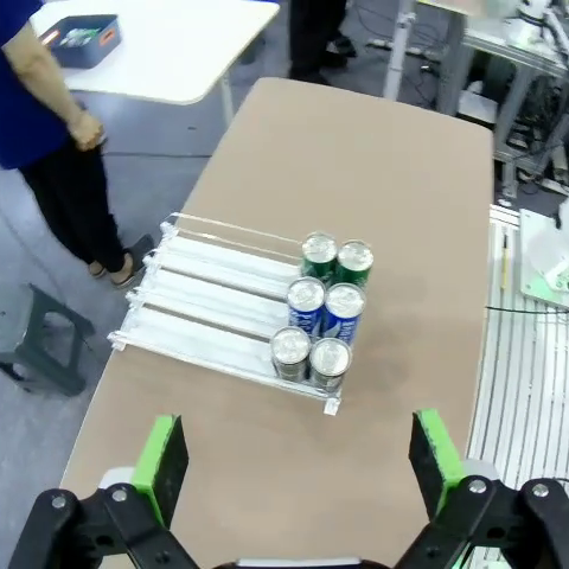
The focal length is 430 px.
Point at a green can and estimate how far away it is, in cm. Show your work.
Pixel: (353, 257)
Edges: (338, 261), (371, 265)
Span in pixels = √((371 - 338)² + (265 - 261)²) = 33 px
Actual span ≈ 4.7 cm
Depth = focal length × actual span / span in pixels = 430 × 4.7 / 33 = 61.2 cm
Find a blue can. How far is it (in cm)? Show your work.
Pixel: (306, 293)
Edges: (288, 305), (322, 309)
Span in pixels = √((322 - 288)² + (309 - 305)²) = 34 px
Actual span ≈ 4.5 cm
Depth = focal length × actual span / span in pixels = 430 × 4.5 / 34 = 56.9 cm
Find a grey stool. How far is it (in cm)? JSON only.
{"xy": [11, 311], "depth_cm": 119.1}
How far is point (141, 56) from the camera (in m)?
1.076
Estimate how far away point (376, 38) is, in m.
2.629
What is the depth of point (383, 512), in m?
0.565
